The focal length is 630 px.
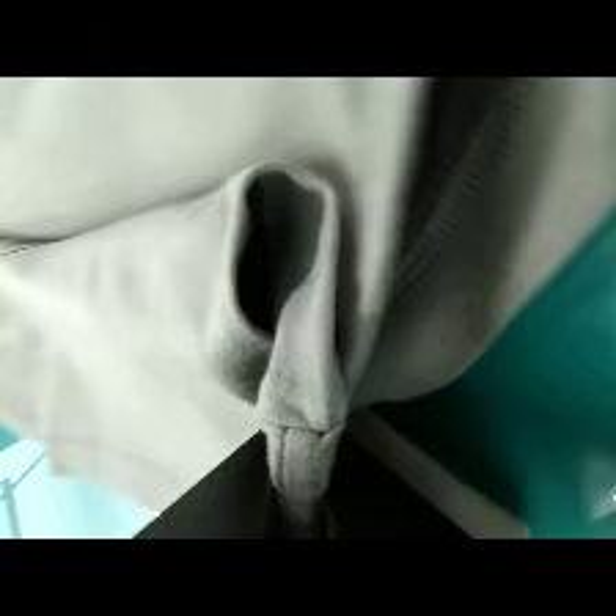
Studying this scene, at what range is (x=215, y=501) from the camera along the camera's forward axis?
11.5 centimetres

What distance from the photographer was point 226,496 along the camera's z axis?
0.384 ft

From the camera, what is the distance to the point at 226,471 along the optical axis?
5.10 inches
